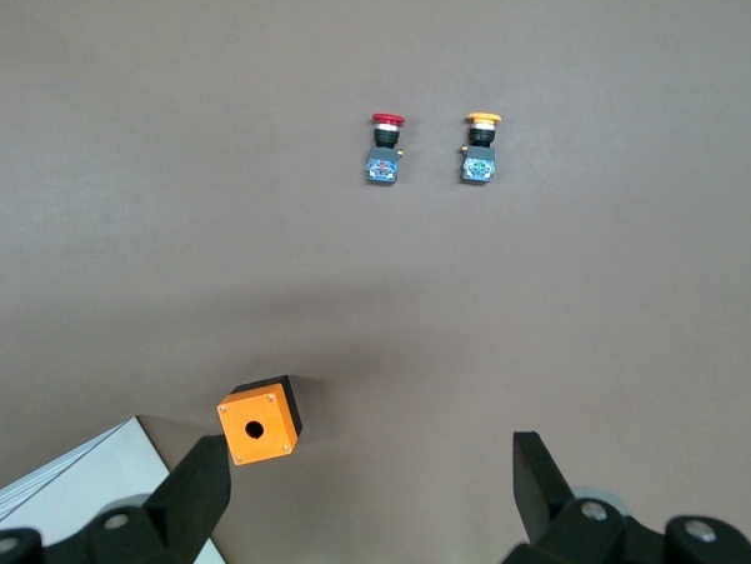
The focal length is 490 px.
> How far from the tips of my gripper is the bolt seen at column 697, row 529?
Around 3.9in.
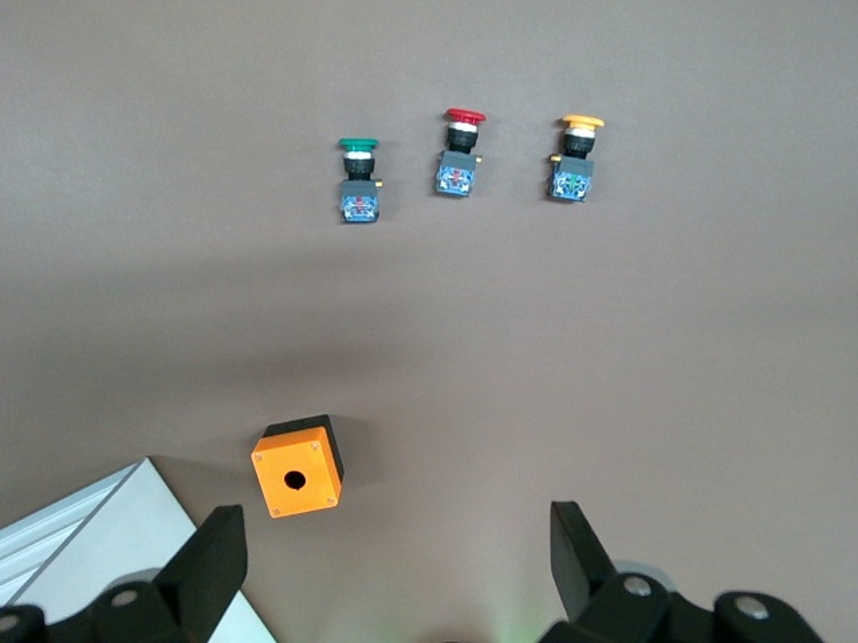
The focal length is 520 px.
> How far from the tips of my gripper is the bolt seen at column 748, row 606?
Around 3.9in.
